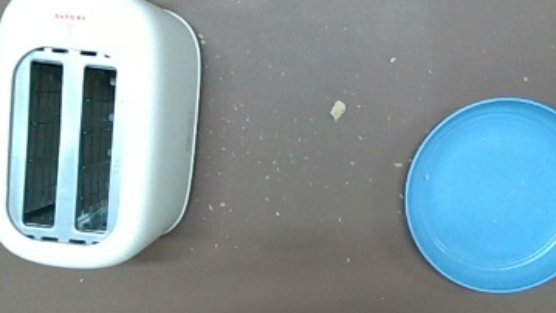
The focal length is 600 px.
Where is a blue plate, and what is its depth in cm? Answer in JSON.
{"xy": [504, 188], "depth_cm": 61.6}
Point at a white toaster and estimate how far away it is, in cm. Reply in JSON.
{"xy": [95, 90], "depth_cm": 47.7}
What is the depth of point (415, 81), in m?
0.610
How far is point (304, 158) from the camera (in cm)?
62.0
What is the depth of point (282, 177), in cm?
62.2
